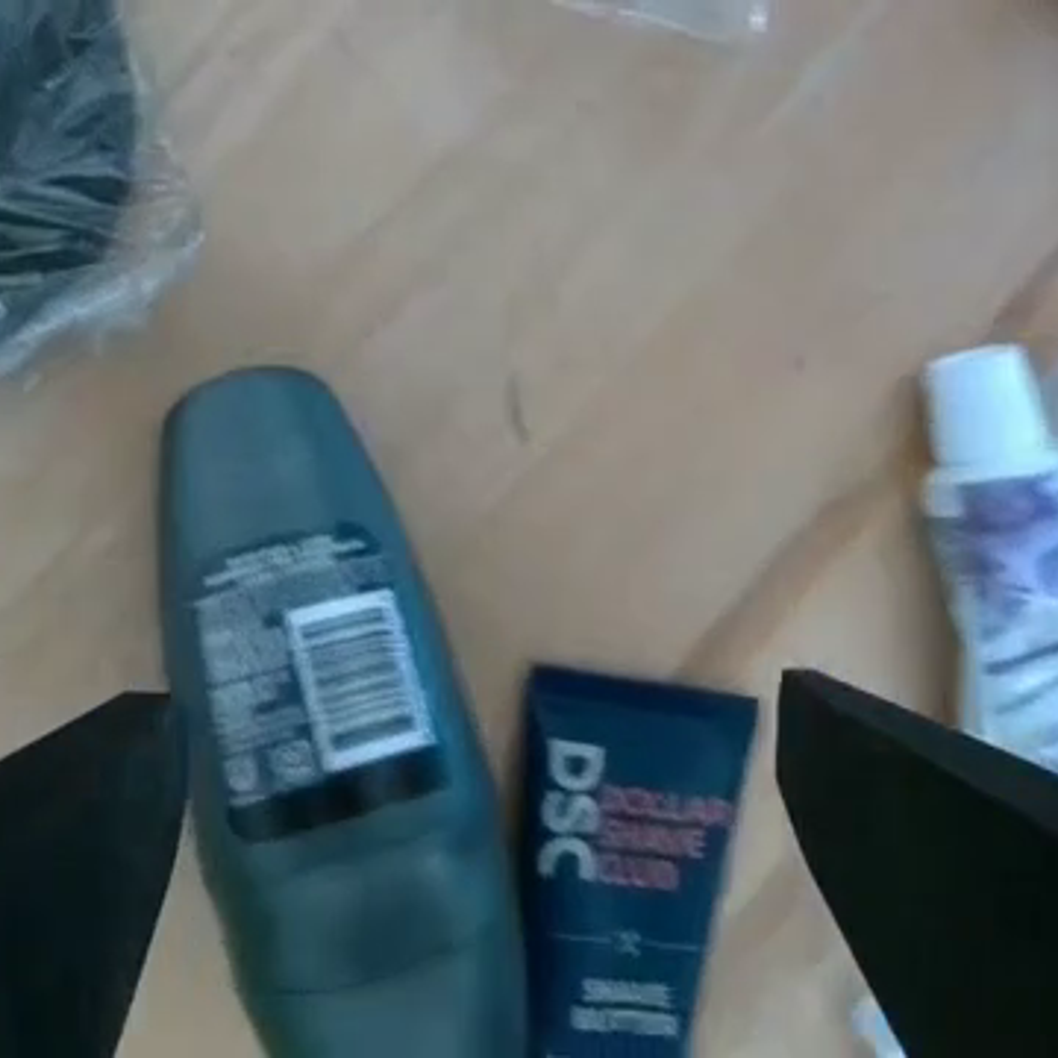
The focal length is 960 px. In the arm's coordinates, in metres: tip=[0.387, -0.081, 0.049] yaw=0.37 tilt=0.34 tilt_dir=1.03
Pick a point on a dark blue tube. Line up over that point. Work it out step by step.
Dark blue tube: pixel (636, 865)
Spot straight below the gripper: (413, 650)
Gap right in the image ≈ 0.045 m
Gap up in the image ≈ -0.047 m
Image right, in the arm's axes = (cos(yaw), sin(yaw)) = (cos(0.37), sin(0.37)) = (0.932, 0.362)
Image up, in the arm's axes = (-sin(yaw), cos(yaw)) = (-0.362, 0.932)
Move = gap right × image right + gap up × image up = 0.045 × (0.932, 0.362) + (-0.047) × (-0.362, 0.932) = (0.059, -0.028) m
New position = tip + move = (0.387, -0.081) + (0.059, -0.028) = (0.446, -0.109) m
Distance to move = √(0.059² + (-0.028)²) = 0.065 m
Lined up before the move (within 0.02 m)? 0.065 ≥ 0.02, so no
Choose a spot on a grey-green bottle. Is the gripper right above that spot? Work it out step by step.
Grey-green bottle: pixel (310, 733)
Spot straight below the gripper: (413, 650)
Gap right in the image ≈ -0.016 m
Gap up in the image ≈ -0.010 m
Image right, in the arm's axes = (cos(yaw), sin(yaw)) = (cos(0.37), sin(0.37)) = (0.932, 0.362)
Image up, in the arm's axes = (-sin(yaw), cos(yaw)) = (-0.362, 0.932)
Move = gap right × image right + gap up × image up = -0.016 × (0.932, 0.362) + (-0.010) × (-0.362, 0.932) = (-0.011, -0.015) m
New position = tip + move = (0.387, -0.081) + (-0.011, -0.015) = (0.376, -0.096) m
Distance to move = √((-0.011)² + (-0.015)²) = 0.019 m
Lined up (within 0.02 m)? 0.019 < 0.02, so yes
